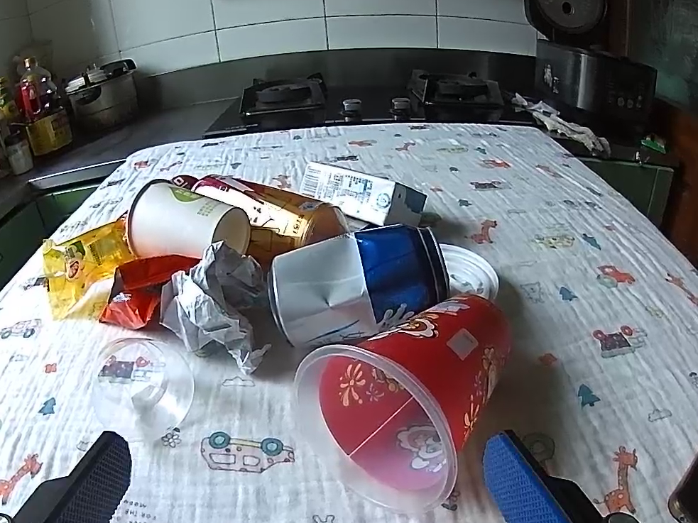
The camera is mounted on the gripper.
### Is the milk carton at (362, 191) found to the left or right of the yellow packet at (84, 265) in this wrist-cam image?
right

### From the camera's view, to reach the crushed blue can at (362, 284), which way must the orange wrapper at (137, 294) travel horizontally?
right

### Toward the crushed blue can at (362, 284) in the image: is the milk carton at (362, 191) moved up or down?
down

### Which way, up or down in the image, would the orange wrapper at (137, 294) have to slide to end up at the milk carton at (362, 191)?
up

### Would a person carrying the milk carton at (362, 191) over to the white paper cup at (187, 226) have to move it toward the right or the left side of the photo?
left

